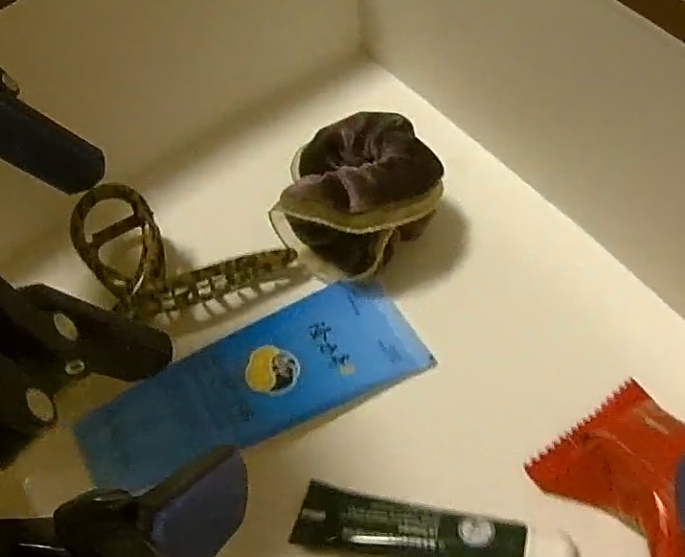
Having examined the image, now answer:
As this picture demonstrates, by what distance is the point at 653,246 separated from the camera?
22.5cm

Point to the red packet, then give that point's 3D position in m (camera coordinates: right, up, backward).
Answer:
[616, 473], at (0.077, -0.056, -0.189)

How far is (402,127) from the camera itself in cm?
25.2

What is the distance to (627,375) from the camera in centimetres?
22.5

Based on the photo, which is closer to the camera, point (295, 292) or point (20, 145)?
point (20, 145)

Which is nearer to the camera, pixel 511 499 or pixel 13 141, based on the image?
pixel 13 141

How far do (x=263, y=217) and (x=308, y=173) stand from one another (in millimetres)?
38

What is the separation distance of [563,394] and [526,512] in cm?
4.2

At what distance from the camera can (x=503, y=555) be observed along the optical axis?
18.8 cm

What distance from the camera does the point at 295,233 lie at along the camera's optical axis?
0.252m

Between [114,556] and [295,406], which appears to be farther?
[295,406]

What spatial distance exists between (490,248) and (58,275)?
0.170 m

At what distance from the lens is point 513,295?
0.248m

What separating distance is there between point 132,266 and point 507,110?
150 millimetres

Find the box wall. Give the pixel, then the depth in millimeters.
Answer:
[559, 42], 208 millimeters

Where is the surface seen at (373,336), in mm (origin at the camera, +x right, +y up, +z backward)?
(10, -20, -240)

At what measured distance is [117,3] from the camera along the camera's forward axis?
23.3 centimetres

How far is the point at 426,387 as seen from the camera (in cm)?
23.3

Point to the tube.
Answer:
(429, 541)

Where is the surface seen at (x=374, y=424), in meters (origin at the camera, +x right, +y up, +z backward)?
(0.010, -0.047, -0.227)
